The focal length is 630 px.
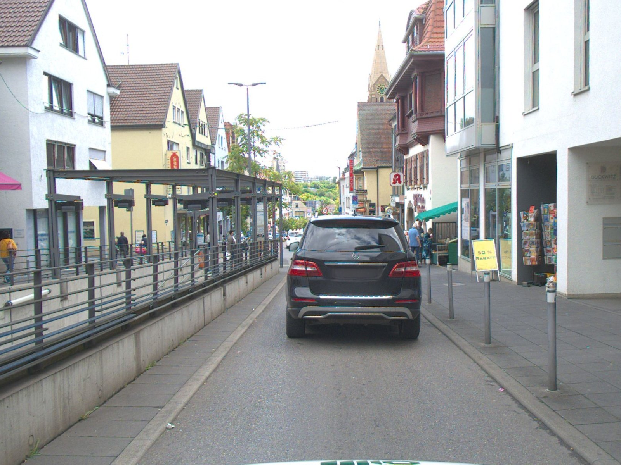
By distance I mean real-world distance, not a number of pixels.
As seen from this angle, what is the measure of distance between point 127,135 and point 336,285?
132 feet

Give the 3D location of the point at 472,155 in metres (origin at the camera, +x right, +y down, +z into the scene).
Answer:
(5.32, -2.40, 20.43)

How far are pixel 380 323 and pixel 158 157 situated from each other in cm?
3913

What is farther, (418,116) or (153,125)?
(153,125)

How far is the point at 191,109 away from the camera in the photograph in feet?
190

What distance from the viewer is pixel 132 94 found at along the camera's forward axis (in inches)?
1885

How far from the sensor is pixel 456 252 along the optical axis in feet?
84.6

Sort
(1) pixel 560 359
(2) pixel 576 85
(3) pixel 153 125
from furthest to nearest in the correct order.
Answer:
(3) pixel 153 125, (2) pixel 576 85, (1) pixel 560 359

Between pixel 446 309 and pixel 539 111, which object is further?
pixel 539 111

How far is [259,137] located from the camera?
107ft

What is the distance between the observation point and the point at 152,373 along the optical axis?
6.71 metres

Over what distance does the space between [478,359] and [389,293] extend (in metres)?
1.37

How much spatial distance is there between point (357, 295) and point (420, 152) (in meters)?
24.5

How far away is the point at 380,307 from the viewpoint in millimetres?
8011

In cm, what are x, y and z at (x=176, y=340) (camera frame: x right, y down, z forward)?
(-169, 129, 797)

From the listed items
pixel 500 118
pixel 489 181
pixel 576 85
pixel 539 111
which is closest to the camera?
pixel 576 85

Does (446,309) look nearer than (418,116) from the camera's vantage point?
Yes

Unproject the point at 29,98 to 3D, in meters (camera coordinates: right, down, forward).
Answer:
(-11.01, -5.00, 25.03)

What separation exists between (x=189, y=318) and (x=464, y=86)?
12.5 metres

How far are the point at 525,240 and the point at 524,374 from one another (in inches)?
366

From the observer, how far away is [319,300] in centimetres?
787

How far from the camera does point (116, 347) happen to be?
589 cm

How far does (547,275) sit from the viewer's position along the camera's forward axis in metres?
15.2
